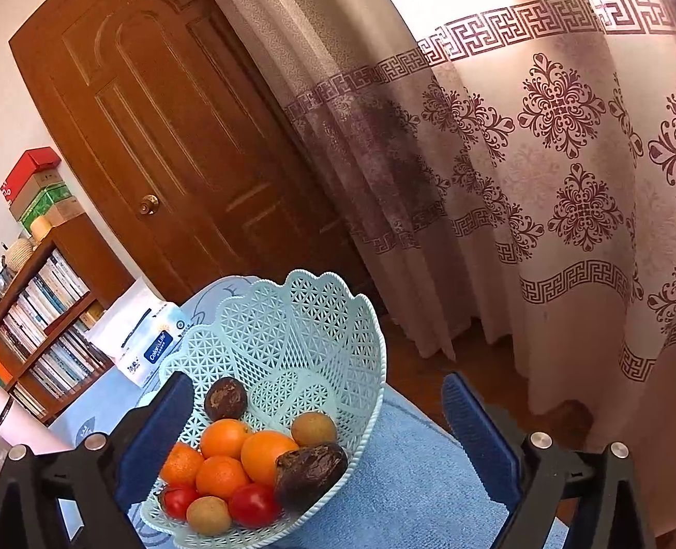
Between pixel (228,216) and the basket at (298,341), how far is it? (in cm)
About 95.1 centimeters apart.
What's the length of the vector from pixel (416,124) to the fruit at (261,455)? (in cm)
Roughly 65.9 centimeters in a straight line.
Is pixel (416,124) at less than 40 centimeters from the camera? Reply YES or NO.
NO
What depth would a depth sensor at the camera report for the fruit at (261,455)? (in cm)
It's roughly 15.6 centimeters from the lens.
Depth-wise, pixel (459,522) or pixel (283,339): which comes first?
pixel (459,522)
What distance is pixel (228,216) from the camera at? (in cm)
Its depth is about 109.6 centimeters.
how far behind pixel (458,395), depth-wise, is pixel (468,196)? (in cm)
Pixel (468,196) sits 59.6 centimeters further back.
